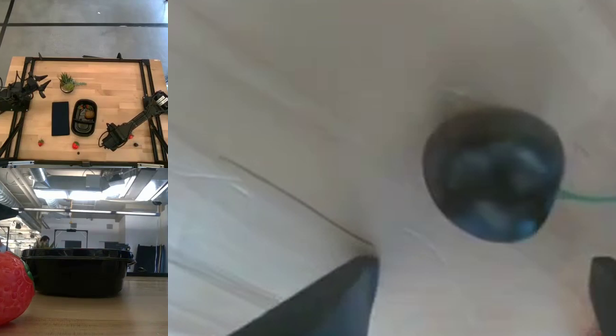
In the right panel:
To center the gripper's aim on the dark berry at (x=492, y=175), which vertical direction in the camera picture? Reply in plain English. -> Per the wrist feed, pointing the jaws at the dark berry at (x=492, y=175) needs a move up.
